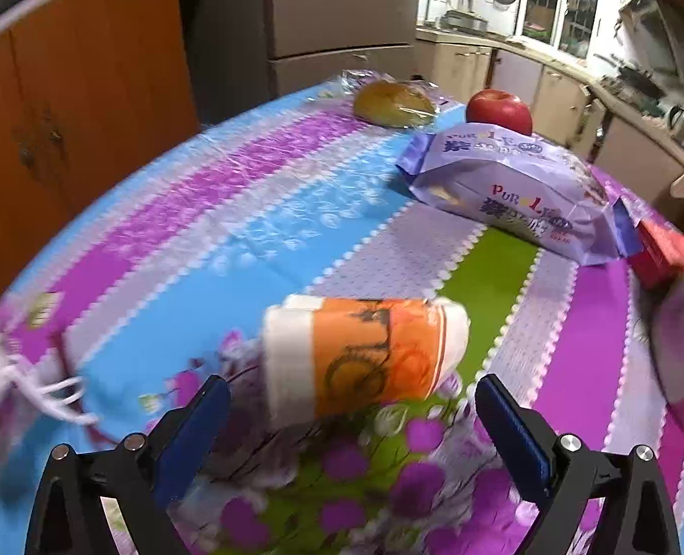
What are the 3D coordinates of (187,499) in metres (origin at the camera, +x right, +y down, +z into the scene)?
(-0.074, 0.103, 0.102)

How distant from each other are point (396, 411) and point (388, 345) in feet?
0.129

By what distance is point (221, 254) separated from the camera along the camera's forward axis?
0.197m

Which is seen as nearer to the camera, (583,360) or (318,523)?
(318,523)

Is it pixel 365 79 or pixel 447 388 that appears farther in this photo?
pixel 365 79

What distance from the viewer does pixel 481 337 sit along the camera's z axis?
156 mm

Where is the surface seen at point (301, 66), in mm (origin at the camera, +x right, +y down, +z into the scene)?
(-96, -475, 565)

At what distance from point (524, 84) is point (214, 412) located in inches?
114.29

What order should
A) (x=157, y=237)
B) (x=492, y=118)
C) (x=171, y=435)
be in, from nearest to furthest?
(x=171, y=435), (x=157, y=237), (x=492, y=118)

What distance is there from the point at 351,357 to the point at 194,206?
7.76 inches

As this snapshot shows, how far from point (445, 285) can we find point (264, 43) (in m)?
0.653

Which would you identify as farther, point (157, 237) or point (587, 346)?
point (157, 237)

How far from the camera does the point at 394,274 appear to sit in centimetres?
18.5

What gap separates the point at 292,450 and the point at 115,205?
0.291 meters

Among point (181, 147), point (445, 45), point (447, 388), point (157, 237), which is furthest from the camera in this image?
point (445, 45)

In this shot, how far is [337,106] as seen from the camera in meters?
0.365

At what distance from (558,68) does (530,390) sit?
2.792 metres

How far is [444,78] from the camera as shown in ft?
4.130

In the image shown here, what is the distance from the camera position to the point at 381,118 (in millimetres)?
313

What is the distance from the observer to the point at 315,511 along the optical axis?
0.103 metres

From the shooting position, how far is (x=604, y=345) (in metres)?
0.147

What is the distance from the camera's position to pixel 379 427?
12.8 centimetres

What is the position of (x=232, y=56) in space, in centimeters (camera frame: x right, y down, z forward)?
(-27.4, -55.0, 57.5)
